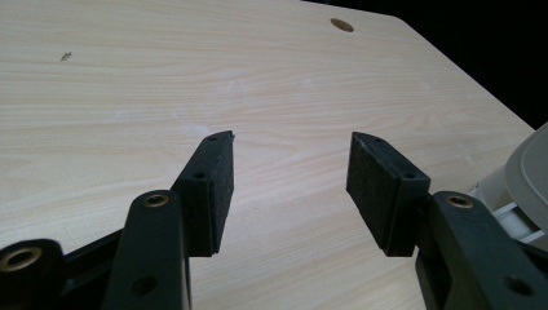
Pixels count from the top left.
What is the distance between the camera and the point at x=247, y=175, in mm? Roughly is fine. Number only.

241

What is the distance between the camera and the point at x=406, y=116, in mm? Roughly is fine. Number only.

389

How much distance lies between the point at x=247, y=175 and the point at x=231, y=288, point to point, in mm? Roughly is fine. Number only.

92

What's the distance from my viewpoint to the point at x=58, y=43, in mm? Roughly is fine. Number only.

272

Let me know the depth of the point at x=231, y=288. I need it in mm. Roughly is fine. Number only.

180

